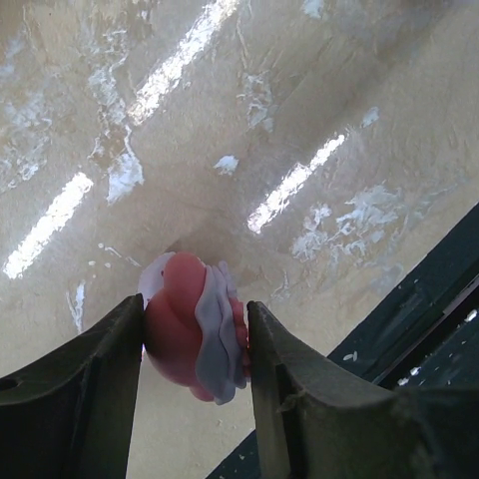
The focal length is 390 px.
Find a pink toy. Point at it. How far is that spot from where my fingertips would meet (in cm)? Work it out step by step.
Where the fingertips would meet: pixel (196, 307), depth ≈ 14.8 cm
Pink toy: pixel (195, 316), depth ≈ 12.5 cm
Forward = object depth − fingertip depth = 12.5 − 14.8 = -2.3 cm
Right of the fingertips ≈ 0.1 cm
Down from the fingertips ≈ -0.1 cm
Distance = √(forward² + right² + down²) = √((-2.3)² + 0.1² + (-0.1)²) = 2.3 cm
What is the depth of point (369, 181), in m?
0.187
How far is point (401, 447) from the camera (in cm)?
3.0
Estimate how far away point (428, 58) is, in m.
0.175
